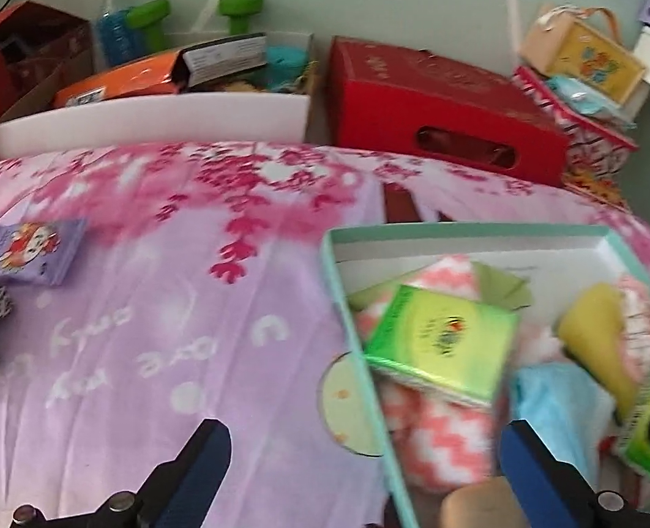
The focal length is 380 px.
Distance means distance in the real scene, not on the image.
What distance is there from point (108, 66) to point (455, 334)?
0.684 m

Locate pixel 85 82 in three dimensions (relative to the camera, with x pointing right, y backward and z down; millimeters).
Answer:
(-302, -364, -239)

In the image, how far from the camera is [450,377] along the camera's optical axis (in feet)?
0.485

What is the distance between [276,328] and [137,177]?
19.7cm

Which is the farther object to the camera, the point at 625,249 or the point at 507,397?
the point at 625,249

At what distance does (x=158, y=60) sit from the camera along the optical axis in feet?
1.044

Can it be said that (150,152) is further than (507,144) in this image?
No

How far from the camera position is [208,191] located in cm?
29.0

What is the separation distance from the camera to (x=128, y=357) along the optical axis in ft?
0.620

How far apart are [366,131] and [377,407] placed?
0.343m

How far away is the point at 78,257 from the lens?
9.06 inches

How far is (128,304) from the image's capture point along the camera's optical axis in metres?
0.212

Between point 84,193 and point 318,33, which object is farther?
point 318,33

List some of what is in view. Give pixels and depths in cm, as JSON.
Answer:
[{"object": "tray", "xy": [358, 343], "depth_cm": 18.3}]

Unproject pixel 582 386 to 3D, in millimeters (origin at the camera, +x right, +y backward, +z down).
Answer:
(128, -148, 58)

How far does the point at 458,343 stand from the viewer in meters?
0.156

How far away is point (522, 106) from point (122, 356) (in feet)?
1.896

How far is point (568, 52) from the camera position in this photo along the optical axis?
0.465 m
